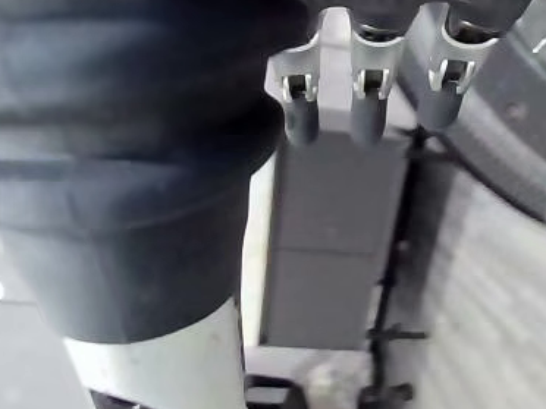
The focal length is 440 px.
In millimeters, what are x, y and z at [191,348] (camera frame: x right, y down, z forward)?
(-12, 21, 64)

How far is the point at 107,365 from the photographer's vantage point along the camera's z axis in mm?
61

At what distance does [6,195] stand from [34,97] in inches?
0.52

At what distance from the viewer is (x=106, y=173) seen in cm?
5.1

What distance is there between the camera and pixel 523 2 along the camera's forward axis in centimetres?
8.7

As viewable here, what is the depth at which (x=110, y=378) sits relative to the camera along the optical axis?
2.44 inches

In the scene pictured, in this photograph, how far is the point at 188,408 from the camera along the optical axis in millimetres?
68

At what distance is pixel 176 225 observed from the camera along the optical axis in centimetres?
5.6

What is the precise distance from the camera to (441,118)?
0.159 metres

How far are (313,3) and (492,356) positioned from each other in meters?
1.279

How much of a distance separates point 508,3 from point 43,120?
0.285 ft

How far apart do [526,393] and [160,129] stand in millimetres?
1209

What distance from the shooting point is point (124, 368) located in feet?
0.201

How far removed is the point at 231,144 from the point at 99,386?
0.127 ft

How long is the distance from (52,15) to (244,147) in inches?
0.93

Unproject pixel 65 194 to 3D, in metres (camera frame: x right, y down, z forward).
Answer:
(-0.023, -0.001, 0.051)

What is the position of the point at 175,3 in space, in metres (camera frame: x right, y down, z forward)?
(-0.009, -0.019, 0.044)

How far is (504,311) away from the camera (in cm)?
108.2
